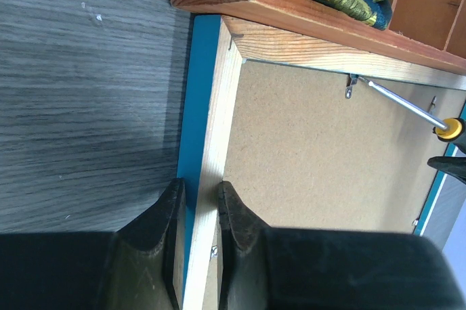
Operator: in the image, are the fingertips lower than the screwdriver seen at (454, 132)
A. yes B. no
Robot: A
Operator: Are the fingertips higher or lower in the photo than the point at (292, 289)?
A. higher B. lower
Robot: A
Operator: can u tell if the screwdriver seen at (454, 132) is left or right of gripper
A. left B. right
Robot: B
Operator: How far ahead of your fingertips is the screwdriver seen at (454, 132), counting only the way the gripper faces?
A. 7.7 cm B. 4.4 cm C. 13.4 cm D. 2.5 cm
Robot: A
